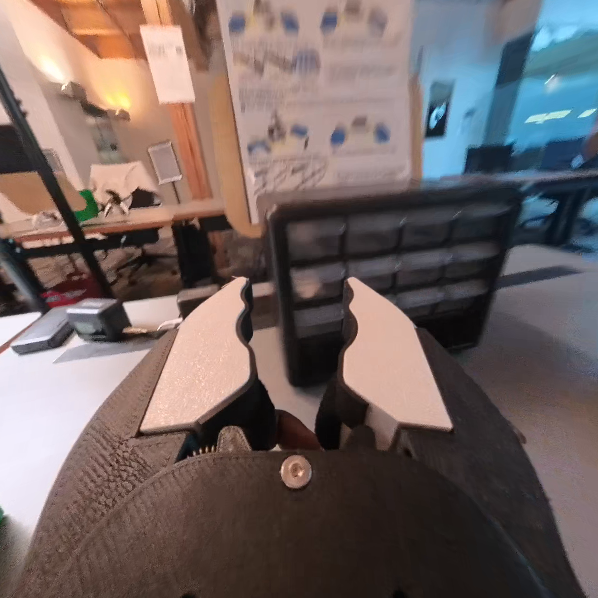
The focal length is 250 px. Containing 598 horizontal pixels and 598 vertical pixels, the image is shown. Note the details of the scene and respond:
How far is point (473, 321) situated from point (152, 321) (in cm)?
52.4

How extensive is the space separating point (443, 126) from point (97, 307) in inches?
229.12

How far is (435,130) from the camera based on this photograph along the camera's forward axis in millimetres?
4435

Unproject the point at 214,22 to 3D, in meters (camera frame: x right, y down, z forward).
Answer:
(-1.502, -4.924, 4.474)

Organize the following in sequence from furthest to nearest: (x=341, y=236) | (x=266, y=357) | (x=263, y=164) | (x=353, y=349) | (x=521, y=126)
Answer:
(x=521, y=126) → (x=263, y=164) → (x=266, y=357) → (x=341, y=236) → (x=353, y=349)

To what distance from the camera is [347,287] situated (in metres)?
0.120

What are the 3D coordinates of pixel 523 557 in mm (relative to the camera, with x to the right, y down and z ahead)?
(38, 43, 42)

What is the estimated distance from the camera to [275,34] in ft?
1.163

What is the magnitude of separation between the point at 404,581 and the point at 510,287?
24.26 inches

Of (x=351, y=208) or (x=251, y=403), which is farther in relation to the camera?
(x=351, y=208)

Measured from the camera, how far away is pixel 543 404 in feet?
0.875

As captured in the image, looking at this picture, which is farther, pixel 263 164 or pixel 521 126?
pixel 521 126

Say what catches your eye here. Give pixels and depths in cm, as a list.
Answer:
- black cabinet (388, 278): 27.5 cm
- pale table (64, 404): 30.9 cm
- white poster board (320, 97): 38.0 cm

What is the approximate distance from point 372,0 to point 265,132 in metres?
0.239

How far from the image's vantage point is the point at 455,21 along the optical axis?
3.780 metres

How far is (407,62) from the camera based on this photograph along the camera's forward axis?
0.388 meters

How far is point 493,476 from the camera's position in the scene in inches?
2.04

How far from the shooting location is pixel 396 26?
0.374 meters
